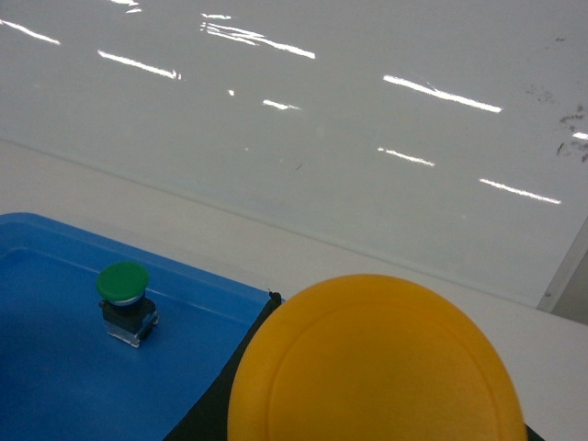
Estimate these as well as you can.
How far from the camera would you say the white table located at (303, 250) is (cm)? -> 46.3 cm.
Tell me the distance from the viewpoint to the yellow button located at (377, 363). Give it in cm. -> 6.5 cm.
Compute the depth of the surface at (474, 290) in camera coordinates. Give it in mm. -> 466 mm.
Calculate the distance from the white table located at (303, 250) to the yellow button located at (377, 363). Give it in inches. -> 15.7 in.
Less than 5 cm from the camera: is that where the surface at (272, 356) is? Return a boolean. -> False
